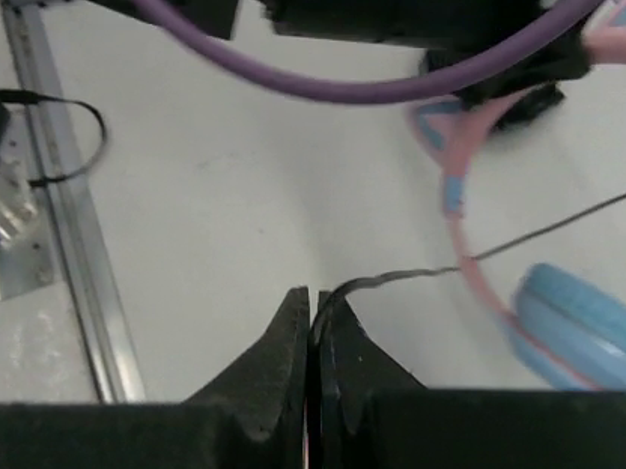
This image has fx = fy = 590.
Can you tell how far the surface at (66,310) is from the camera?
The camera is 539 millimetres from the surface at (66,310).
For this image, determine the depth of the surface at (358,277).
It's roughly 580 millimetres from the lens.
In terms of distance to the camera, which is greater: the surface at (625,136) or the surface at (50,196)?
Farther: the surface at (625,136)
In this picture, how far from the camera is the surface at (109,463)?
Maybe 32 millimetres.
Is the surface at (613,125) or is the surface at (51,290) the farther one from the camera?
The surface at (613,125) is more distant.
